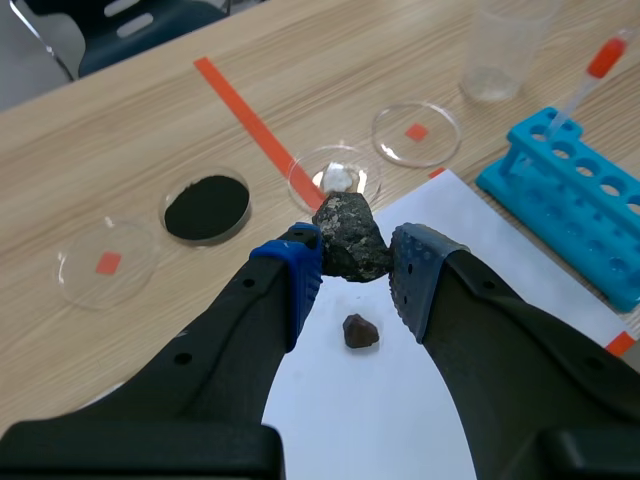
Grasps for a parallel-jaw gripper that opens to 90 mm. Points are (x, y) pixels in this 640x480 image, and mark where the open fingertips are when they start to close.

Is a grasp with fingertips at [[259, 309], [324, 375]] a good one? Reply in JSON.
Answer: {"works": false, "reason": "misses"}

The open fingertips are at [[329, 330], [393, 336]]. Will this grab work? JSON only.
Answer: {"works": true}

